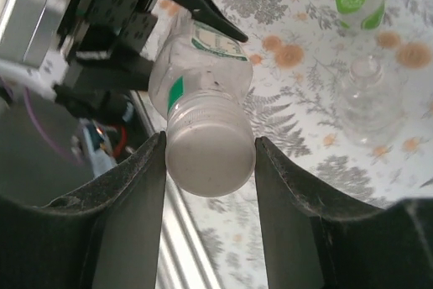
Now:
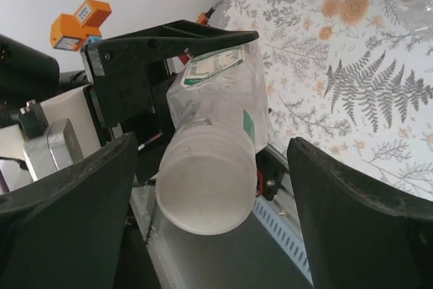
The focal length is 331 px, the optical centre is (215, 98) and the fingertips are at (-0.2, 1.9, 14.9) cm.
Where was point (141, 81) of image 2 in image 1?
[133, 0]
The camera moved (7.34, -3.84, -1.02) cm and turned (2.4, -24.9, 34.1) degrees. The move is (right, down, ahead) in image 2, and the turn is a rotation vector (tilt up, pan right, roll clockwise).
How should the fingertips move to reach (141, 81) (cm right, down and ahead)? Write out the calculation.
Match in image 1: (133, 0)
Lens distortion: small
Corrected for the turn = (133, 0) rotated by (-2.4, 24.9, -34.1) degrees = (236, 37)
Disparity in x = 236 - 141 = 95 px
Pixels from centre = 236 - 215 = 21 px
Depth = (focal length * move right - pixels from centre * move ahead) / disparity = (331 * 7.34 - 21 * (-1.02)) / 95 = (2429.54 - (-21.42)) / 95 = 2450.96 / 95 = 25.8 cm
Right of the camera = (x - centre x) * depth / focal length = (141 - 215) * 25.8 / 331 = -5.8 cm
Down from the camera = (y - centre y) * depth / focal length = (81 - 98) * 25.8 / 331 = -1.3 cm
Offset = (right, down, depth) - fingertips = (-5.8, -1.3, 25.8) - (-0.2, 1.9, 14.9) = (-5.6, -3.2, 10.9) cm
Between the fingers? no
